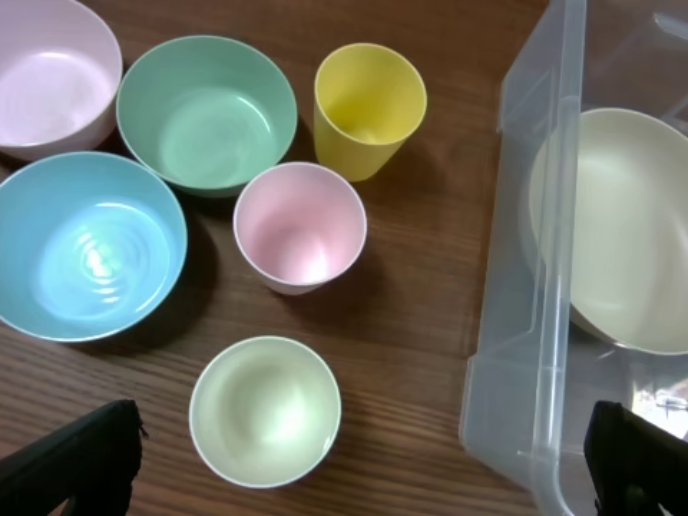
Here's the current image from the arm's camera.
<question>How far ahead, along the approach direction, is the green bowl at (x=208, y=115) from the gripper fingers? I need it in millimeters.</question>
<answer>305mm</answer>
<question>The pink cup at (x=300, y=212) vs the yellow cup at (x=370, y=91), closer to tool tip?</question>
<answer>The pink cup</answer>
<question>How far are the gripper fingertips from the light blue bowl at (x=76, y=248)? I need it in millimeters.</question>
<answer>298mm</answer>
<question>Report the horizontal and vertical correction that brings the gripper in line with the green bowl at (x=208, y=115). I need it in millimeters.</question>
<answer>124mm to the left / 13mm up</answer>
